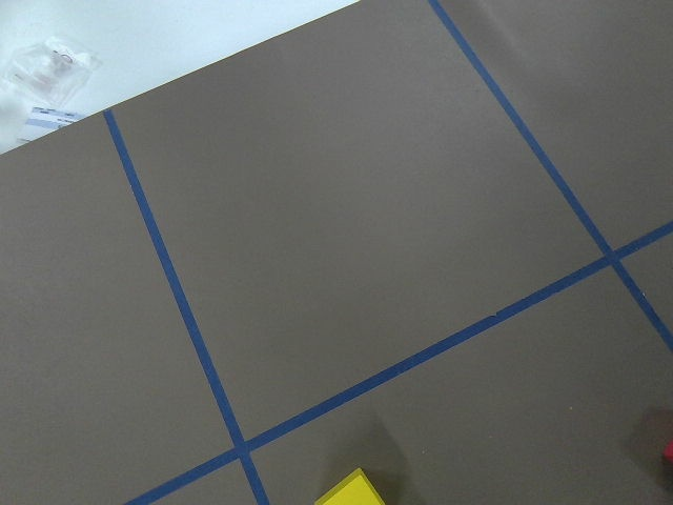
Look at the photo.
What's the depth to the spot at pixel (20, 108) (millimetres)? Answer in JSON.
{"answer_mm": 661}

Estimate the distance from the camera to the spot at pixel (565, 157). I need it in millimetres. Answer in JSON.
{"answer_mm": 518}

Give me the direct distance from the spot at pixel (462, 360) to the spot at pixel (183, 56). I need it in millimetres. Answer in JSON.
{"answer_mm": 544}

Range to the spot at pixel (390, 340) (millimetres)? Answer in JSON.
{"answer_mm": 470}

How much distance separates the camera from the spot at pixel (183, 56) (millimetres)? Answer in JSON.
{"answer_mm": 677}

